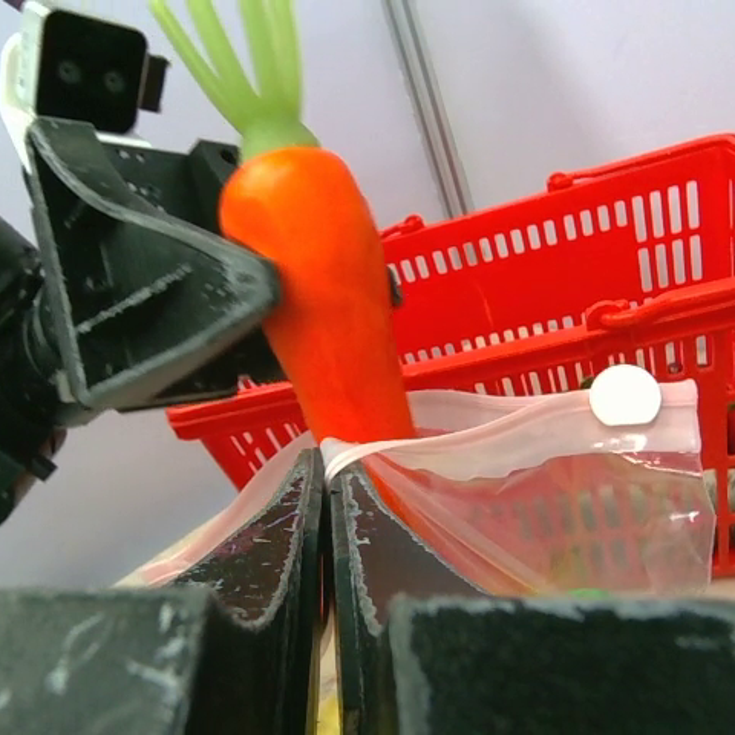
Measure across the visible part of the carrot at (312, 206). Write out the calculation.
Real span: about 3.7 cm
Edges: (230, 238), (359, 189)
Span in the image = sqrt((359 - 230)^2 + (238 - 189)^2) = 138 px
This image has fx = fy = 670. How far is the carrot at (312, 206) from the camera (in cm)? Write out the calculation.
Depth = focal length * real span / span in the image = 670 * 3.7 / 138 = 18.0 cm
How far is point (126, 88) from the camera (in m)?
0.265
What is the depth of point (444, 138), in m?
0.920
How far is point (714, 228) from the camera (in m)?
0.595
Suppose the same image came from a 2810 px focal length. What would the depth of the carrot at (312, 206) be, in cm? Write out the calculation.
Depth = focal length * real span / span in the image = 2810 * 3.7 / 138 = 75.3 cm
